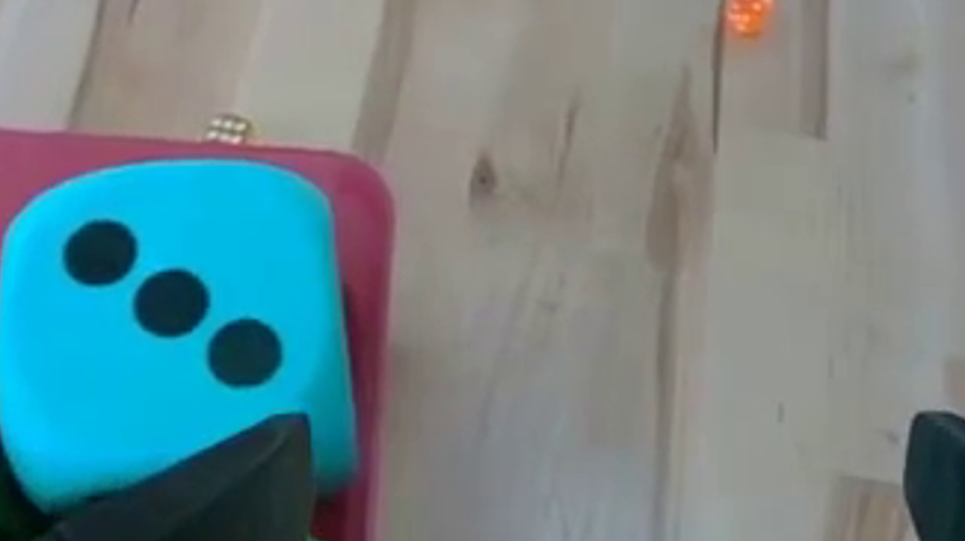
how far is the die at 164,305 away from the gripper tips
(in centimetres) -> 15.0 cm
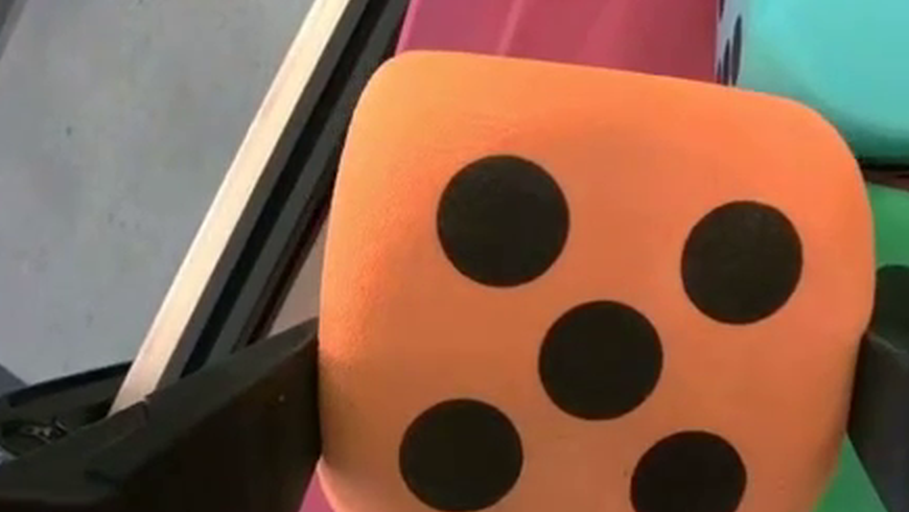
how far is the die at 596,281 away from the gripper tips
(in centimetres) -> 1.9 cm
